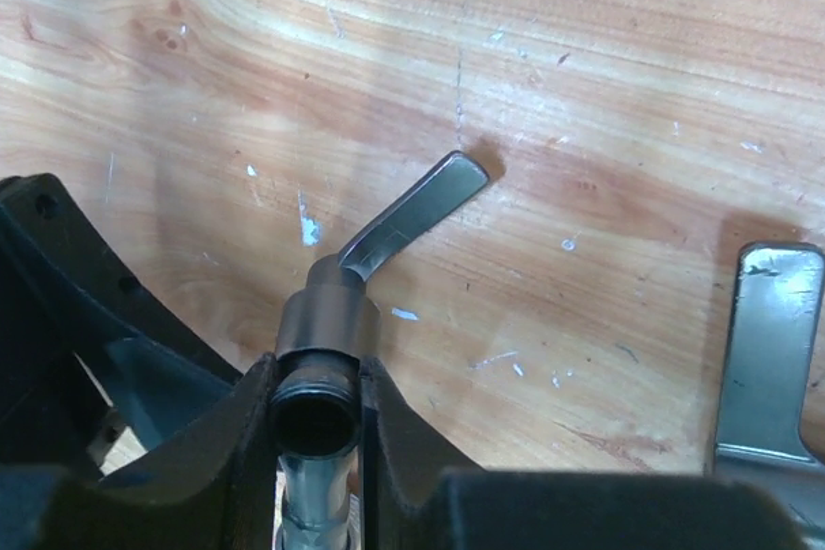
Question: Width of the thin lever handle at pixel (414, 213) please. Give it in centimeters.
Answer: 1.2 cm.

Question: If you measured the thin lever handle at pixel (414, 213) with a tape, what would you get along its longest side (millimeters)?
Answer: 49 mm.

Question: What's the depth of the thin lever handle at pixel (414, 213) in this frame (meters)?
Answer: 0.167 m.

